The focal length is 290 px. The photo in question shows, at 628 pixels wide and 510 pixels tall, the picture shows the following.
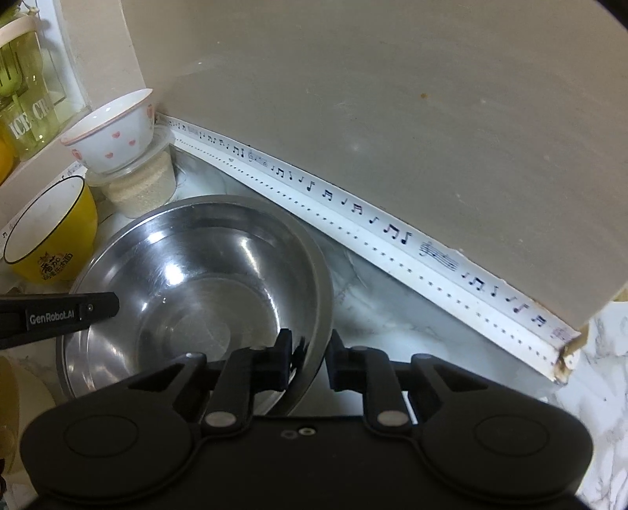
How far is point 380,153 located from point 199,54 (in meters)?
0.164

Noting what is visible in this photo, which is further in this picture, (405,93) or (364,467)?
(405,93)

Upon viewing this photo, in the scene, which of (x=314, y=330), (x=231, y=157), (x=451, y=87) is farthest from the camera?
(x=231, y=157)

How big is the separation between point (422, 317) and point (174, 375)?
141 millimetres

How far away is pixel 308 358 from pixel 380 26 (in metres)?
0.137

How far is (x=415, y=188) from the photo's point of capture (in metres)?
0.131

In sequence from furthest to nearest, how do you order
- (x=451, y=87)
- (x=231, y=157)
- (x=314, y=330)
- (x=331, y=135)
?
1. (x=231, y=157)
2. (x=331, y=135)
3. (x=314, y=330)
4. (x=451, y=87)

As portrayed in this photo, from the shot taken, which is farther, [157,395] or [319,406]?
[319,406]

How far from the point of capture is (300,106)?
0.148 meters

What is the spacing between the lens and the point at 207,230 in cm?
19.0

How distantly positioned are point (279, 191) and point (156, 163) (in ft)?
0.526

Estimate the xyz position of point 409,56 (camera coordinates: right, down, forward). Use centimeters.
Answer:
(3.9, -8.0, 8.5)

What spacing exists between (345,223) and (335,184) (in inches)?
0.96

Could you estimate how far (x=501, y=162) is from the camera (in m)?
0.089

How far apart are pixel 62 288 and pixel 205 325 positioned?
20.4 centimetres

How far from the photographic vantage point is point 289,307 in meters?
0.165

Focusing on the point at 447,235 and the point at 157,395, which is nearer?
the point at 157,395

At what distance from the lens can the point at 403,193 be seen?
0.139 metres

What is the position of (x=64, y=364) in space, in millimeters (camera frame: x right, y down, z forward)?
(-144, 58, 121)

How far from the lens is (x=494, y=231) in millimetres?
111

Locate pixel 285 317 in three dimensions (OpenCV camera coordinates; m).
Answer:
(-0.013, 0.029, 0.167)

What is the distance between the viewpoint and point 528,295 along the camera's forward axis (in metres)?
0.114

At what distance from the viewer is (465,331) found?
14.2 cm
